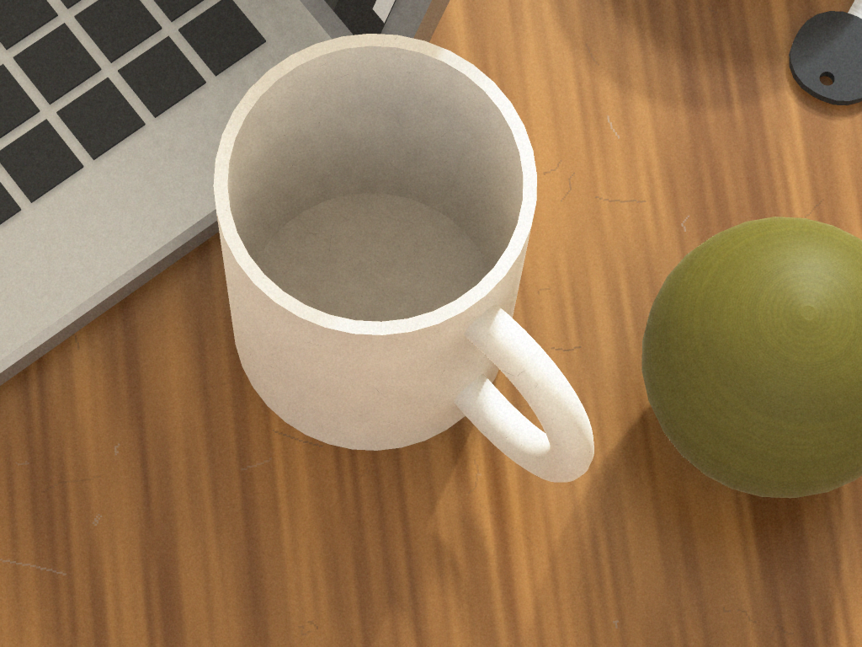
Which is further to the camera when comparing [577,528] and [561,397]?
[577,528]

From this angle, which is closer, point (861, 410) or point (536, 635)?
point (861, 410)

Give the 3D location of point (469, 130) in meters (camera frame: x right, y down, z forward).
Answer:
(0.009, -0.044, 0.551)

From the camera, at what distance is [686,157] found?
0.62 m

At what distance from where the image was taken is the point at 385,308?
602 millimetres

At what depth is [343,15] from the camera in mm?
606

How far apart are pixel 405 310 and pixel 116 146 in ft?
0.28

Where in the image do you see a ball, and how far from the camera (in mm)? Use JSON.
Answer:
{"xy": [763, 357], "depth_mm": 539}

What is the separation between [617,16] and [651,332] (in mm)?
109

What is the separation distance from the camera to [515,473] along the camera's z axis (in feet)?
1.95

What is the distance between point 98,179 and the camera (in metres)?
0.60

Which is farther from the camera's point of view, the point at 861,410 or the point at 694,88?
the point at 694,88

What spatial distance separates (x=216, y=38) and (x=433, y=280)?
0.08 meters

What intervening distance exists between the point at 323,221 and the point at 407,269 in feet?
0.08

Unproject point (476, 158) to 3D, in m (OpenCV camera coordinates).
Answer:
(0.011, -0.039, 0.562)

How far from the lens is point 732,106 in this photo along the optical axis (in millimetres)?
627

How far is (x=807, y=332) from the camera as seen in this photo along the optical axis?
0.54m

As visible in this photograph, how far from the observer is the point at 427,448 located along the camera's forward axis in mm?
595
